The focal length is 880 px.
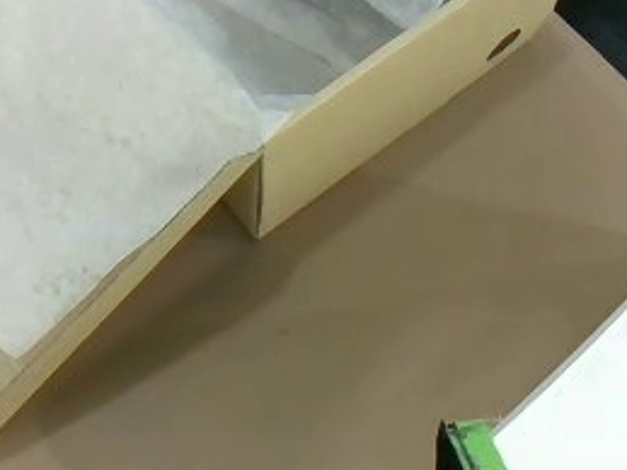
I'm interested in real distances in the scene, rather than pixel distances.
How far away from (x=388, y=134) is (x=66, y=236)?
6.96 inches

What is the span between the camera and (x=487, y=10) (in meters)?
0.41

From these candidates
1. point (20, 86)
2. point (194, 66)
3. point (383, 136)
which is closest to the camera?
point (194, 66)

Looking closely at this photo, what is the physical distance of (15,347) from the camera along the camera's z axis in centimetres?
39.2

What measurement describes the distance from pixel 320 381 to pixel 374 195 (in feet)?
0.34

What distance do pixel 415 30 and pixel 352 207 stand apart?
0.410 feet

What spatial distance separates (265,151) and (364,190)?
12.7cm

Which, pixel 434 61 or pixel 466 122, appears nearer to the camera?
pixel 434 61

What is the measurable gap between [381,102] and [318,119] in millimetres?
51

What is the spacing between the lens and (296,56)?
0.49 metres

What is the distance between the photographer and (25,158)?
0.39 metres

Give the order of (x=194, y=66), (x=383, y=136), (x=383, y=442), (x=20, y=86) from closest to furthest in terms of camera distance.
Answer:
(x=194, y=66)
(x=20, y=86)
(x=383, y=442)
(x=383, y=136)

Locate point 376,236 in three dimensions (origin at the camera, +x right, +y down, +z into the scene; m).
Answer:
(0.033, 0.001, 0.459)

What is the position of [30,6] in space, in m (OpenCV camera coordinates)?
(-0.129, -0.106, 0.379)

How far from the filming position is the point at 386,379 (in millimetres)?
433

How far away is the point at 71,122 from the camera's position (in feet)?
1.23

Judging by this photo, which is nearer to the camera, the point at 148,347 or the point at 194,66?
the point at 194,66

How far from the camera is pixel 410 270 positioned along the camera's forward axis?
1.489 ft

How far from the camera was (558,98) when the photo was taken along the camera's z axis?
0.50 m

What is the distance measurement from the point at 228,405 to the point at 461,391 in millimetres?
117

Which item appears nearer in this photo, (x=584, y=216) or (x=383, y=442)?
(x=383, y=442)

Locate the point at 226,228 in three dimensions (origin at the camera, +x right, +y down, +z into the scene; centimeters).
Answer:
(-4.5, -0.3, 45.3)

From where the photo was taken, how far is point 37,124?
0.38 metres
